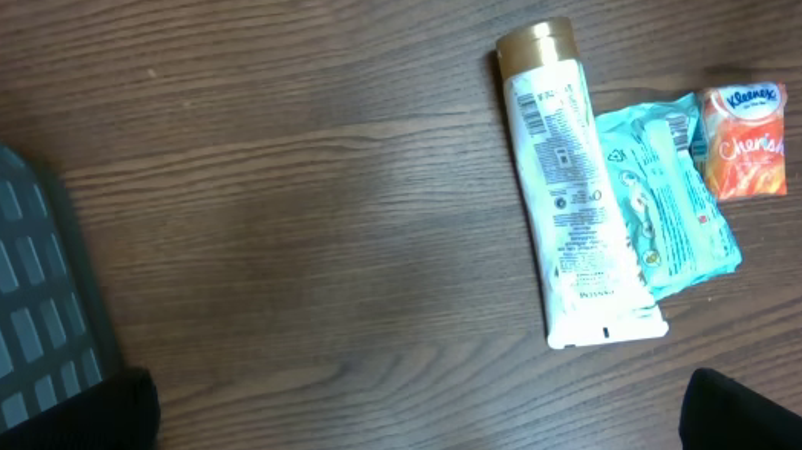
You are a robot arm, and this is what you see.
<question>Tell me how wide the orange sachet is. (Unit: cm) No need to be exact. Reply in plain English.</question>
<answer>My estimate is 5 centimeters.</answer>
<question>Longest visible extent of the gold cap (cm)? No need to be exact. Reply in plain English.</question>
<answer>Looks like 4 centimeters.</answer>
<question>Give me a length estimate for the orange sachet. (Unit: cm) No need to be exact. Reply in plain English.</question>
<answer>7 centimeters end to end.</answer>
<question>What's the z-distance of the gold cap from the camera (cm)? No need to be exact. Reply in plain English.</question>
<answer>Looks like 29 centimeters.</answer>
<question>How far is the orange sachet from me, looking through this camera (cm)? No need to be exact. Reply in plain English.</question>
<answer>I'd say 31 centimeters.</answer>
